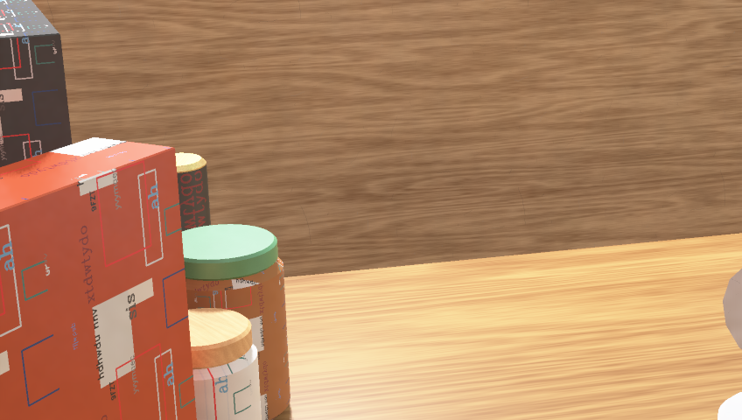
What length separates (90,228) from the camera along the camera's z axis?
1.871ft

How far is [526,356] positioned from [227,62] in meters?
0.572

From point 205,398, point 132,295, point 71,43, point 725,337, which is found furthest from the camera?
point 71,43

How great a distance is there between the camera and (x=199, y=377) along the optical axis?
0.686 meters

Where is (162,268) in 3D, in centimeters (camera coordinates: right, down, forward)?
(-11.3, 3.2, 62.4)

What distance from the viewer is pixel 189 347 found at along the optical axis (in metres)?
0.654

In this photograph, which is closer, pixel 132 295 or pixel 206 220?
pixel 132 295

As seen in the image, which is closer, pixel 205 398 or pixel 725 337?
pixel 205 398

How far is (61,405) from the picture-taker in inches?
22.36

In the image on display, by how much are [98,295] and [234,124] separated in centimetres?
76.0

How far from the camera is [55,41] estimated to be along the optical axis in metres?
0.637

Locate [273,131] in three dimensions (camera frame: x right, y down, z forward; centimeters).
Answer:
(-11.4, -9.1, 134.0)

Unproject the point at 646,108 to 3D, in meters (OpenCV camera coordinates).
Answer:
(0.342, -0.127, 1.428)

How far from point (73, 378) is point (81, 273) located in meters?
0.053

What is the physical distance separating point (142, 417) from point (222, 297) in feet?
0.476

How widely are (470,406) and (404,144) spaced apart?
599 millimetres

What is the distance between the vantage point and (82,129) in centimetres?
129.5

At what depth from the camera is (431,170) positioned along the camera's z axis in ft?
4.573

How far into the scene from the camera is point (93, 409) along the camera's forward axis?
23.18 inches

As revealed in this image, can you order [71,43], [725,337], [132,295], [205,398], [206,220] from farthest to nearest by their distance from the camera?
[71,43]
[206,220]
[725,337]
[205,398]
[132,295]

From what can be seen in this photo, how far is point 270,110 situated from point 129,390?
29.56 inches

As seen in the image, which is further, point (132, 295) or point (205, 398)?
point (205, 398)

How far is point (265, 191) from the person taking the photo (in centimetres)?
135.9
